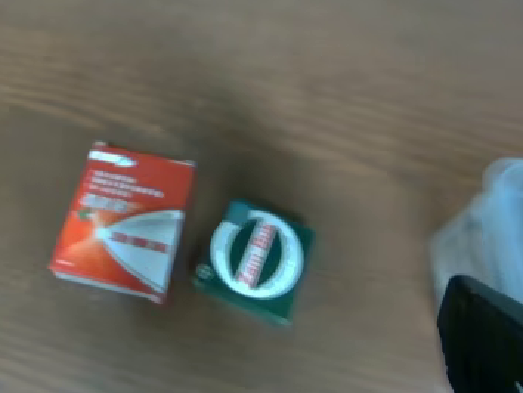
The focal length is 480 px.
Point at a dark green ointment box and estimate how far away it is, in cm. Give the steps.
Position in the image: (248, 272)
Endpoints: (238, 304), (277, 213)
Size in pixels = √((277 - 238)² + (304 - 213)²) = 99 px
Real size ≈ 6.3 cm
Distance = focal length · real size / size in pixels = 480 · 6.3 / 99 = 30.5 cm
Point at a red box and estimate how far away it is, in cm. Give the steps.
Position in the image: (114, 253)
Endpoints: (106, 287), (138, 153)
Size in pixels = √((138 - 106)² + (287 - 153)²) = 138 px
Real size ≈ 8.8 cm
Distance = focal length · real size / size in pixels = 480 · 8.8 / 138 = 30.6 cm
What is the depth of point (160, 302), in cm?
30.9
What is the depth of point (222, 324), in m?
0.306
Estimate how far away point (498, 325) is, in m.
0.076
